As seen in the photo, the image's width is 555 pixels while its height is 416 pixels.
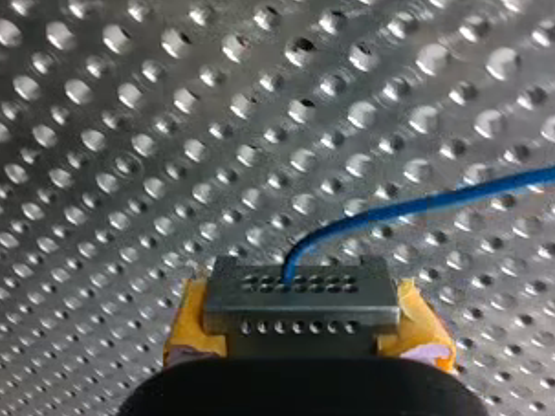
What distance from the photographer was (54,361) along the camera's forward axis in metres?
0.324

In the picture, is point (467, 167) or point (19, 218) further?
point (19, 218)

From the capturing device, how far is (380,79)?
17.3cm

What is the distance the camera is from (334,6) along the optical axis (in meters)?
0.162

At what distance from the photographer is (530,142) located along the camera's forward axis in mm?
176

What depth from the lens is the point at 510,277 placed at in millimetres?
213

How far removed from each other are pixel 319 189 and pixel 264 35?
6.0 centimetres

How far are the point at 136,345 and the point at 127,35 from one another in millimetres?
175

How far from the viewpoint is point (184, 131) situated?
201mm

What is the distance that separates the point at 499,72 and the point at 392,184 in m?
0.052

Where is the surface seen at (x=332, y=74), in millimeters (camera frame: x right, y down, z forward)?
(17, -42, 175)

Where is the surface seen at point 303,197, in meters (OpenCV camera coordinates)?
(0.010, -0.004, 0.209)

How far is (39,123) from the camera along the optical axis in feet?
0.696

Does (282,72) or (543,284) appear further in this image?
(543,284)

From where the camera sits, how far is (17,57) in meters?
0.195

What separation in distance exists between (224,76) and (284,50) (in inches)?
0.90

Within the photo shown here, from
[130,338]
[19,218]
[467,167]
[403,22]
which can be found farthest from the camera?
[130,338]

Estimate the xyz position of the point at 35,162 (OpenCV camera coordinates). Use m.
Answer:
(-0.097, -0.018, 0.225)

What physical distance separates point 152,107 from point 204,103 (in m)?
0.019

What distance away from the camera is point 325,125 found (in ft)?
0.615

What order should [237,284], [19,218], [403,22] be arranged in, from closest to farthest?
[237,284] < [403,22] < [19,218]

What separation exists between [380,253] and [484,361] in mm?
80

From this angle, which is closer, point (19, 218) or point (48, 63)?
point (48, 63)
